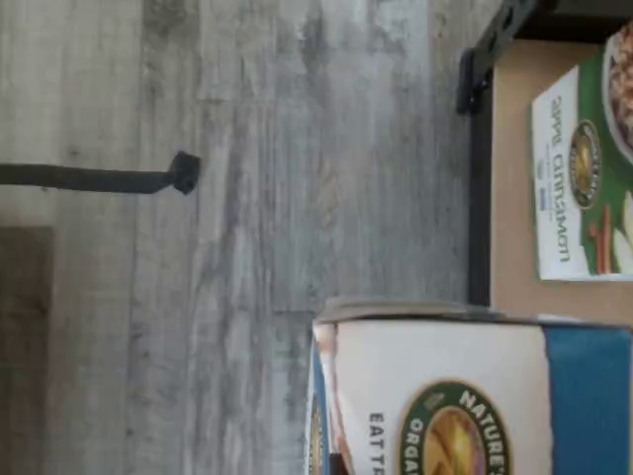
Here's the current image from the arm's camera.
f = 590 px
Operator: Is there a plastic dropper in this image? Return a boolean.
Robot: false
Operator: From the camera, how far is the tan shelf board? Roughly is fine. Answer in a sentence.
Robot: The distance between the lens and the tan shelf board is 419mm.
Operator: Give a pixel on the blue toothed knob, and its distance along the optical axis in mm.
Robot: I can't answer that: there isn't a blue toothed knob in the photo.
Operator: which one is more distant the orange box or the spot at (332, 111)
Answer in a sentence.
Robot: This photo doesn't show any orange box.
